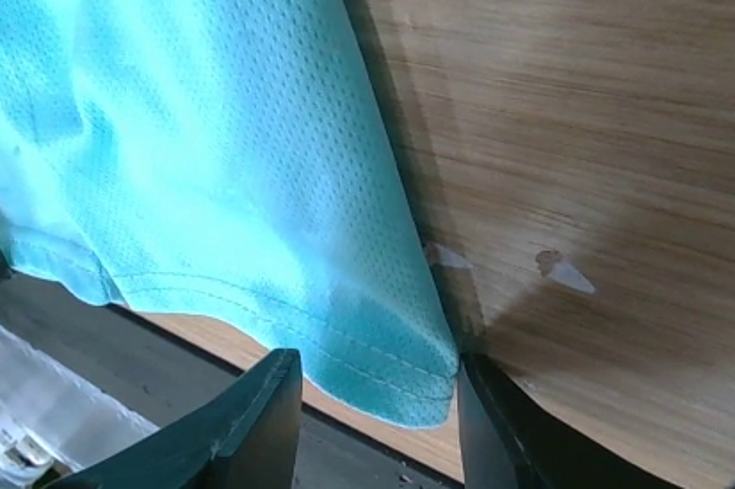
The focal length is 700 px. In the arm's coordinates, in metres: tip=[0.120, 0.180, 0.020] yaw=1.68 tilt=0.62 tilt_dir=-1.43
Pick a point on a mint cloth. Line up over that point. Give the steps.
Mint cloth: at (107, 43)
Going straight down, the gripper lands at: (375, 362)
Gap right in the image ≈ -0.061 m
Gap up in the image ≈ 0.054 m
Image right, in the arm's axes = (cos(yaw), sin(yaw)) = (cos(1.68), sin(1.68)) = (-0.109, 0.994)
Image up, in the arm's axes = (-sin(yaw), cos(yaw)) = (-0.994, -0.109)
Move = gap right × image right + gap up × image up = -0.061 × (-0.109, 0.994) + 0.054 × (-0.994, -0.109) = (-0.047, -0.067) m
Target = tip + move = (0.120, 0.180) + (-0.047, -0.067) = (0.073, 0.113) m
Distance to move = √((-0.047)² + (-0.067)²) = 0.082 m
Lined up before the move (within 0.02 m)? 0.082 ≥ 0.02, so no
